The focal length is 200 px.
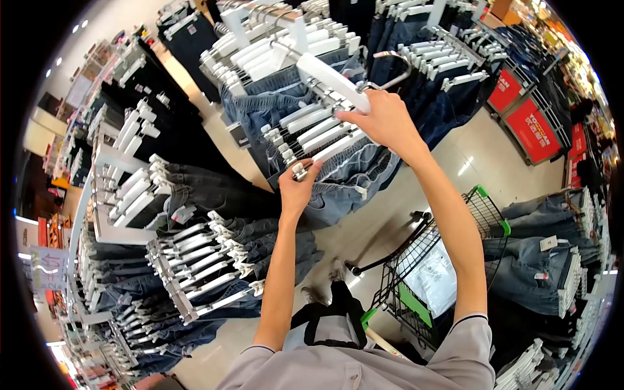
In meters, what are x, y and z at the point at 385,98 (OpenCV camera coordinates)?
(0.093, -0.159, 0.247)

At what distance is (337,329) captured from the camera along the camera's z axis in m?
0.521

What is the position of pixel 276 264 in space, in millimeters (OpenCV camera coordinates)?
(-98, 122, 409)

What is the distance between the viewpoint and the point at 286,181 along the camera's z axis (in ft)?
1.362

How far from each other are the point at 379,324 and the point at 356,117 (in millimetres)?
1518

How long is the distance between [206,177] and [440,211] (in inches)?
20.40

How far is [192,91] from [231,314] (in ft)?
8.025

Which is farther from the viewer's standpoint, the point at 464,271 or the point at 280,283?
the point at 280,283

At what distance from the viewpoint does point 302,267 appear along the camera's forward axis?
66.9 cm

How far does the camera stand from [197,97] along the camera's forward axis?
1.707m

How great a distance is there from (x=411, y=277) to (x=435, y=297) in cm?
18.9

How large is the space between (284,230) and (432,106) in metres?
0.633

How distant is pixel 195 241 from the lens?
0.414 m

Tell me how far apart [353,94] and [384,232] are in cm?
139.5

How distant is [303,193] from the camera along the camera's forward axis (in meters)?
0.418

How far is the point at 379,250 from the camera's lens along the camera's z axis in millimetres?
1459

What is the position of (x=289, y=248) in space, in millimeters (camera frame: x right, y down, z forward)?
(-69, 86, 421)

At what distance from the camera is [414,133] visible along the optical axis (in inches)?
9.82

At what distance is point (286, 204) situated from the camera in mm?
421
